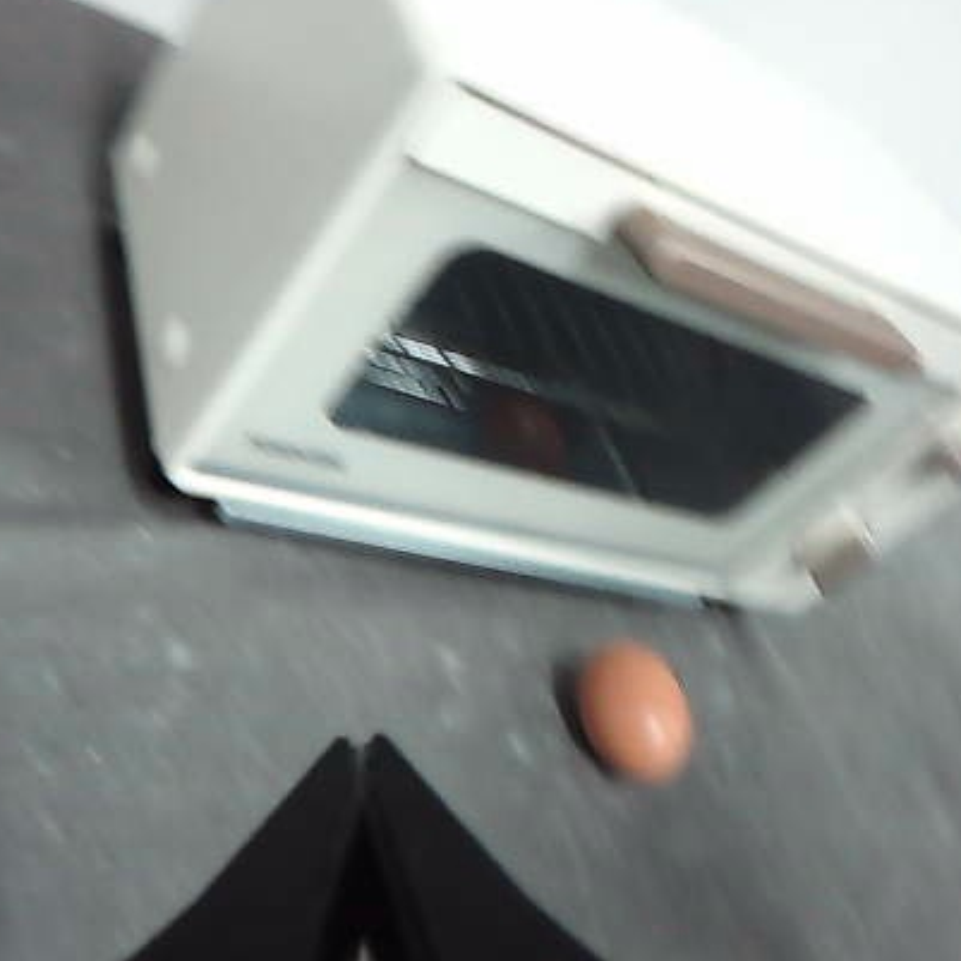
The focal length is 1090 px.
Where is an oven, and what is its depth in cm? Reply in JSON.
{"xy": [276, 219], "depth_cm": 34.2}
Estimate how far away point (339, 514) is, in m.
0.42
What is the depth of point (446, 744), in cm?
41.5
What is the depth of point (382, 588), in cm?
45.5
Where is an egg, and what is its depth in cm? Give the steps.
Pixel: (638, 712)
Edge pixels: (602, 649), (667, 780)
Size in the image = √((667 − 602)² + (780 − 649)²) = 146 px
Actual size ≈ 5.8 cm
Depth = focal length × actual size ÷ size in the image = 1090 × 5.8 ÷ 146 = 43.3 cm
